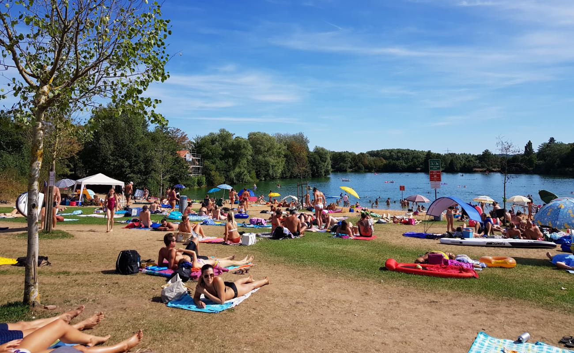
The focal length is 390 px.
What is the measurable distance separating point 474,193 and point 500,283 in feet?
182

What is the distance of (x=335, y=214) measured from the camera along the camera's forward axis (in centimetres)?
2400

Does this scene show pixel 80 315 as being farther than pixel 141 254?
No

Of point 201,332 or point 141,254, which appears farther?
point 141,254

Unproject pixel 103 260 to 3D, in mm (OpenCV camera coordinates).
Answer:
(-4449, 2051, 9430)

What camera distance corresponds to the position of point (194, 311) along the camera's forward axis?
6.12 m

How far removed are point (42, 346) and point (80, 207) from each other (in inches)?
879

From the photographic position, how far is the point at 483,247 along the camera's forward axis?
12.2m

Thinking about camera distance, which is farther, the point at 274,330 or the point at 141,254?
the point at 141,254

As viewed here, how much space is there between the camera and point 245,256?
413 inches

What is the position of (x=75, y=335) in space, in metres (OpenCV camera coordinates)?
(-2.44, 1.84, 4.50)

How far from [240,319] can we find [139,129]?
41.7 metres

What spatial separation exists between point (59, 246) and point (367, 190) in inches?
2279

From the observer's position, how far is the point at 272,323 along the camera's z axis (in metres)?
5.71

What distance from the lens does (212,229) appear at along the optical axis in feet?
52.1

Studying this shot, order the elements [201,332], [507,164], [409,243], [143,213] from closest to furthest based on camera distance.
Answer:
[201,332], [409,243], [143,213], [507,164]

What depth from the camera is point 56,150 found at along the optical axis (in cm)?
1395

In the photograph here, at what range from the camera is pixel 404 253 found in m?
11.0

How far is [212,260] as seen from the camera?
353 inches

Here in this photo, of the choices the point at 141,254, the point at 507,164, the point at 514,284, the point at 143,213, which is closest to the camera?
the point at 514,284

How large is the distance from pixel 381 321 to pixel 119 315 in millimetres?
3913

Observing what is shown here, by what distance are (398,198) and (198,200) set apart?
98.2 ft

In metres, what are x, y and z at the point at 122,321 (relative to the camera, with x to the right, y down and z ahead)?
(-2.36, 2.07, 5.56)
